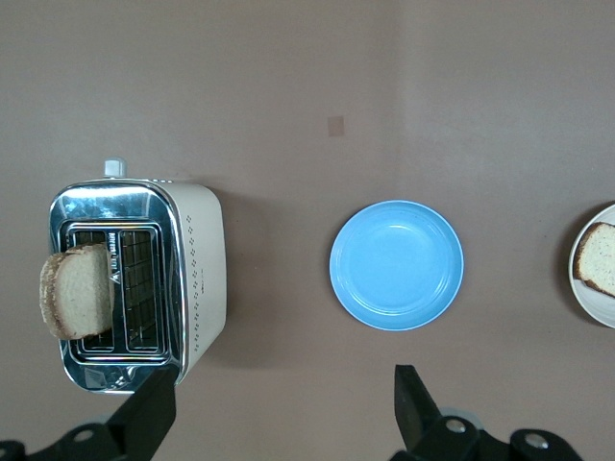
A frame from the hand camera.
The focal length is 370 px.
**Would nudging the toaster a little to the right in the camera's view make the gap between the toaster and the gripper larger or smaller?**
smaller

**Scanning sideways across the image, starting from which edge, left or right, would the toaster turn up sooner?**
left

